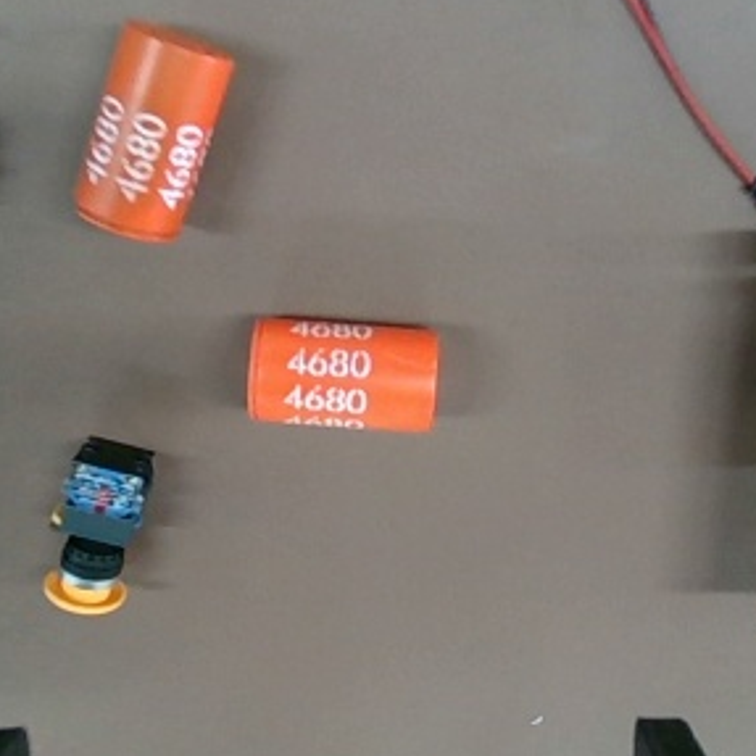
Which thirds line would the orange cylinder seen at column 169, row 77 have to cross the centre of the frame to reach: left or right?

Right

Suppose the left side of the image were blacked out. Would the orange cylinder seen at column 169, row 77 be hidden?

Yes

